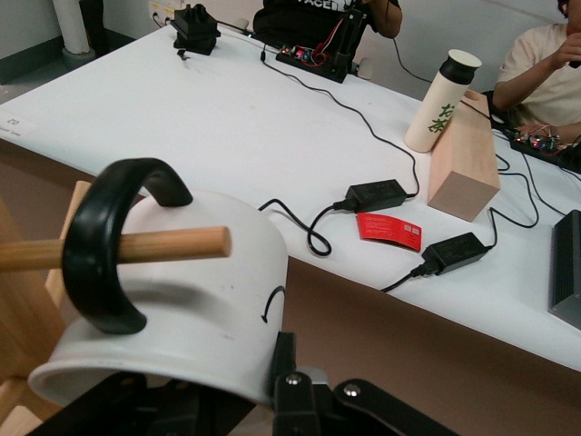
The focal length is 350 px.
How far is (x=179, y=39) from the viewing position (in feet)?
2.81

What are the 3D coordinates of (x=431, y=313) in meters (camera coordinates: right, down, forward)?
(0.200, 0.133, 0.507)

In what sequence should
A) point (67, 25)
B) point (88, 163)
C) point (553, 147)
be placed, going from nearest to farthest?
point (88, 163), point (553, 147), point (67, 25)

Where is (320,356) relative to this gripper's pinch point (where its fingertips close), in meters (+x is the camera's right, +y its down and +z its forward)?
(0.044, 0.102, 0.264)

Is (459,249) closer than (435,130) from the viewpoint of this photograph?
Yes

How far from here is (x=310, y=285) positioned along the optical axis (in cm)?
49.2

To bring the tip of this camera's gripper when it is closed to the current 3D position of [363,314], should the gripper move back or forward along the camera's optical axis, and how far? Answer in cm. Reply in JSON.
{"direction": "forward", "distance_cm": 31.6}

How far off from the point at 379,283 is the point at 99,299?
47.6cm

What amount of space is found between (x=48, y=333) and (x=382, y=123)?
82.0 cm

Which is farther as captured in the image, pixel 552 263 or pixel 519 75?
pixel 519 75

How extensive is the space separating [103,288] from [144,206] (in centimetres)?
5.7

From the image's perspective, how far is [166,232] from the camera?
106mm

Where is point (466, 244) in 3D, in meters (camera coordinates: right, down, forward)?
(0.290, 0.038, 0.588)

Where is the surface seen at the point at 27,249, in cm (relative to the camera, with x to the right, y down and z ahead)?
(-8.2, 0.8, 10.7)

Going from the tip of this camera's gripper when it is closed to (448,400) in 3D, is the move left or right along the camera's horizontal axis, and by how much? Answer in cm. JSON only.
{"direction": "right", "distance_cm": 20.1}

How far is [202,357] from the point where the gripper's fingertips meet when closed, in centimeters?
6.0

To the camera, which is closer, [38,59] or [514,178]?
[514,178]

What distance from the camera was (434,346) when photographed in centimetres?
47.3

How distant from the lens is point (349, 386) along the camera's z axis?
0.11 m

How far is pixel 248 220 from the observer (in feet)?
0.52

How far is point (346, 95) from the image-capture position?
0.90 m

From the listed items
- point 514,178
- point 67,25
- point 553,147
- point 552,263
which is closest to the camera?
point 552,263

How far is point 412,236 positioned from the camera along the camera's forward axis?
1.968 feet

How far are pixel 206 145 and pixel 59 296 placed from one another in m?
0.52

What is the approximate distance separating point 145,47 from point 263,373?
0.92 metres

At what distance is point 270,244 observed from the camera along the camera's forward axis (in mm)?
164

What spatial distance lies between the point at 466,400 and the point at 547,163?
2.444 ft
